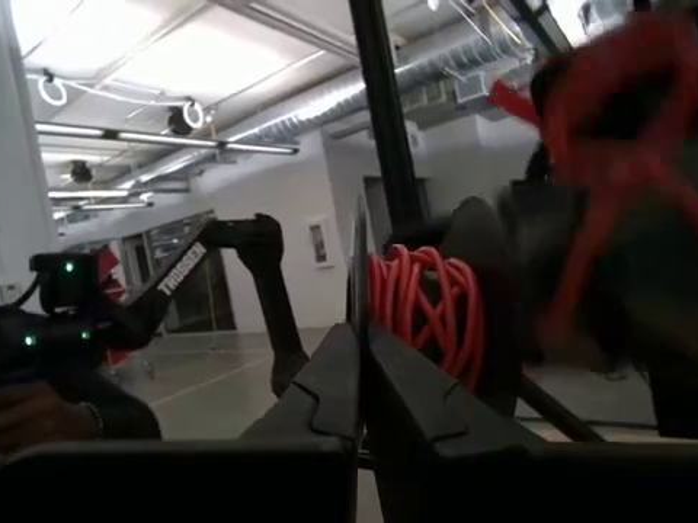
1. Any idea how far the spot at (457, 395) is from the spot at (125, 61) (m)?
4.44 metres
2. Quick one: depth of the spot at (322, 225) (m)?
5.71 metres
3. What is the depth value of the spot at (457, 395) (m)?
0.07 metres
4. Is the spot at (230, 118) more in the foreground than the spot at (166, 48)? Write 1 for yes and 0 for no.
0
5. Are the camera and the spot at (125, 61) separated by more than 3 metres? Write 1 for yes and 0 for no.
1
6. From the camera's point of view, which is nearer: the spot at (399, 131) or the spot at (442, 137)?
the spot at (399, 131)
